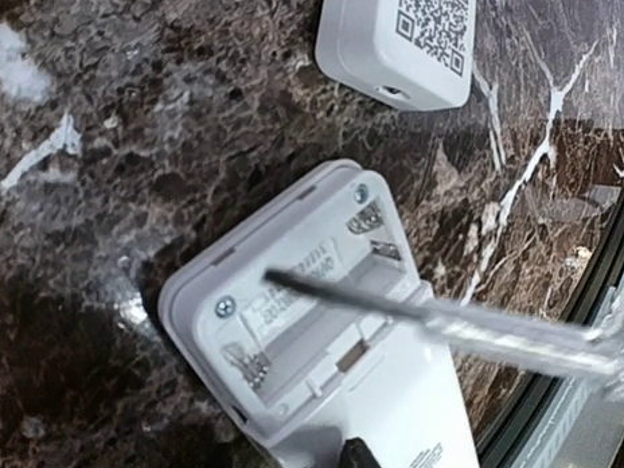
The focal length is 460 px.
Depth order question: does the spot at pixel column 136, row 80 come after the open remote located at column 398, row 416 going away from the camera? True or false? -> False
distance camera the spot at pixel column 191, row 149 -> ~8.3 cm
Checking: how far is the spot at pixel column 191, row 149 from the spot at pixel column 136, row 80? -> ~1.7 cm
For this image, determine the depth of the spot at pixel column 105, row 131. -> ~7.2 cm
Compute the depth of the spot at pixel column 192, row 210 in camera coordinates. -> ~8.5 cm
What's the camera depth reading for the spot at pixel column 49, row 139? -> ~6.6 cm
